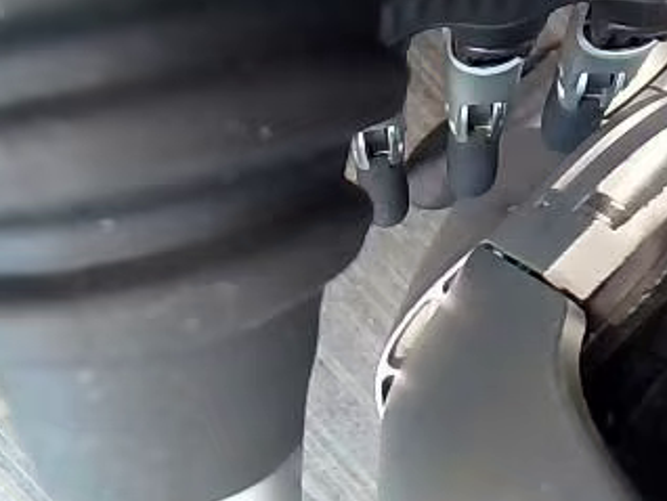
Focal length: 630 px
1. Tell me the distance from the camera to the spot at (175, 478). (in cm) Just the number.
6.2
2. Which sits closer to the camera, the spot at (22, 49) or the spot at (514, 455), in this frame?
spot at (22, 49)
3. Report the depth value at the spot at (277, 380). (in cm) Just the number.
6.6
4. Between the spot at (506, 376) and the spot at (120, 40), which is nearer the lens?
spot at (120, 40)
